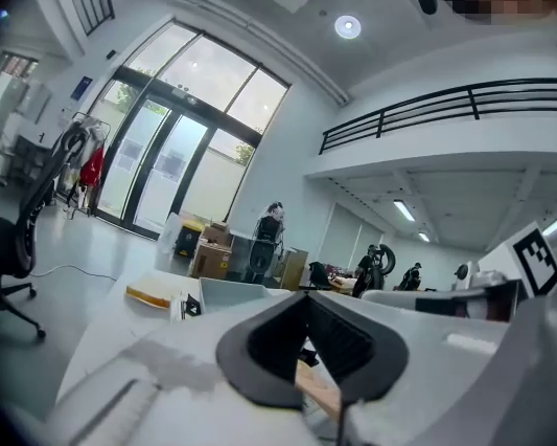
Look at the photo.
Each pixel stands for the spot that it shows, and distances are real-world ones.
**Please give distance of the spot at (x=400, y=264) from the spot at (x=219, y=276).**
6184 mm

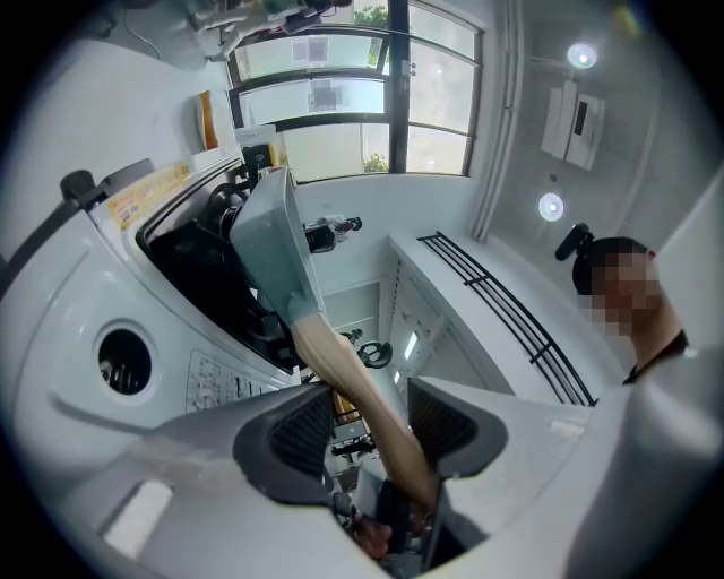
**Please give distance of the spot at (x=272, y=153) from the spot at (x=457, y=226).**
4144 mm

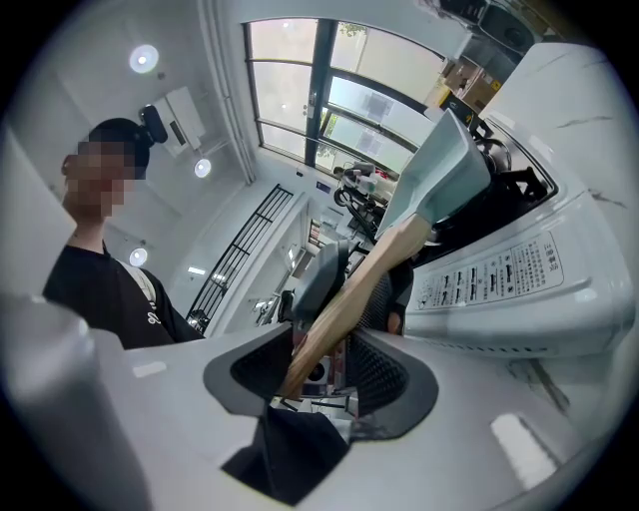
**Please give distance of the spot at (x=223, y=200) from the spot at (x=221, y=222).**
828 mm

